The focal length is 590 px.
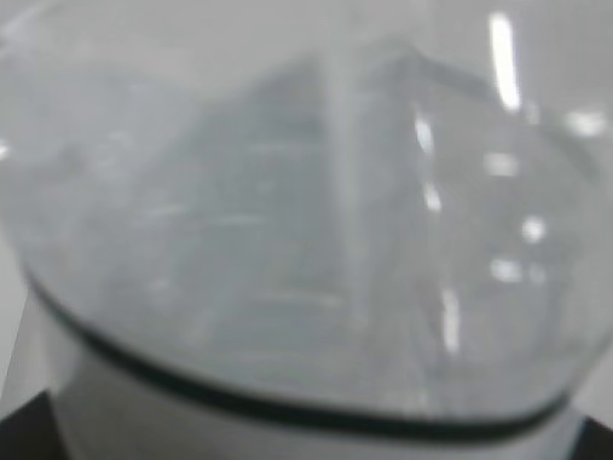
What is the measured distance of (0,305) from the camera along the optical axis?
417 mm

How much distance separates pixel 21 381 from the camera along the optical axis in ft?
1.458

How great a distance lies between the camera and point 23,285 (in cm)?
44.0

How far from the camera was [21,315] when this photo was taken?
1.452ft
